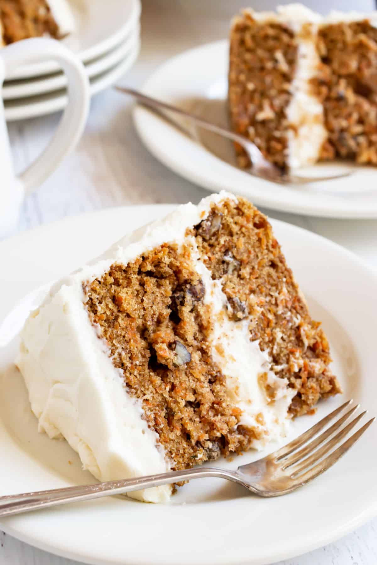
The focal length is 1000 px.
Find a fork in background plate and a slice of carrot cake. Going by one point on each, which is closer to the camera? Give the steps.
Fork in background plate: at (248, 146), depth ≈ 53.2 cm
Slice of carrot cake: at (175, 346), depth ≈ 36.8 cm
Compare the depths: 36.8 < 53.2
Answer: slice of carrot cake
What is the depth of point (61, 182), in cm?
53.7
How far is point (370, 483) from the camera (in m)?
0.34
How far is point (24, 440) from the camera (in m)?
0.36
